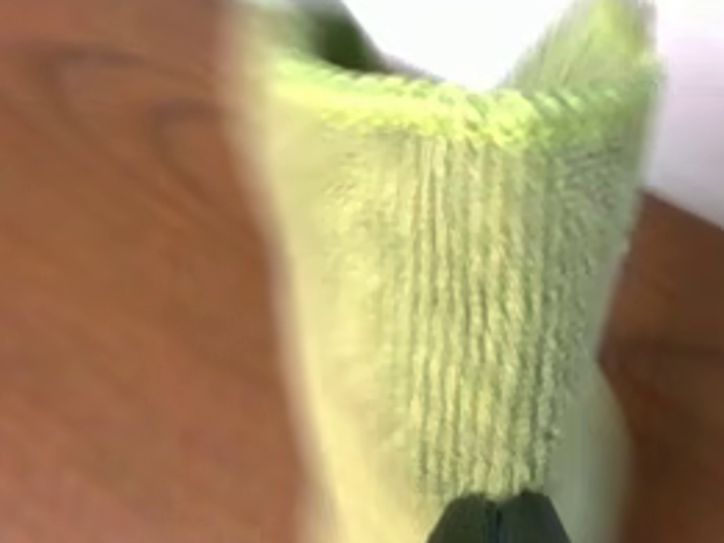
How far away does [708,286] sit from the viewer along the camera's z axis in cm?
50.2

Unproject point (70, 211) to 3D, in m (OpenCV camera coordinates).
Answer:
(-0.163, -0.035, 0.541)

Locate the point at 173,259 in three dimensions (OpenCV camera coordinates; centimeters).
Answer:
(-10.3, -0.8, 52.6)

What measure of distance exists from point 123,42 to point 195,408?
246 mm

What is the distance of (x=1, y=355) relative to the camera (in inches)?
20.01

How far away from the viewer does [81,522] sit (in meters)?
0.47

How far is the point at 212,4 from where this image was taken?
60.0cm

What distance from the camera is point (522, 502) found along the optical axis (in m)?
0.09

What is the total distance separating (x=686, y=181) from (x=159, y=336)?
32.4 cm

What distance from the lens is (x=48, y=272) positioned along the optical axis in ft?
1.73

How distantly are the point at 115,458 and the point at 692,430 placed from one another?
0.988 feet

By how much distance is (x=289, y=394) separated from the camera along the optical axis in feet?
1.61

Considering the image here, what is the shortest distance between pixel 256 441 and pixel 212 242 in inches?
4.69

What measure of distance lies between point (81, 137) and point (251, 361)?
0.18 meters

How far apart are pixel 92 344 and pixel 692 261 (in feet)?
1.11

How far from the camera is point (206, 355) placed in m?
0.50

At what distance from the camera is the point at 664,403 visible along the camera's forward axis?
476 millimetres

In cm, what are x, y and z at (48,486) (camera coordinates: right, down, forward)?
(-15.3, 10.7, 47.9)
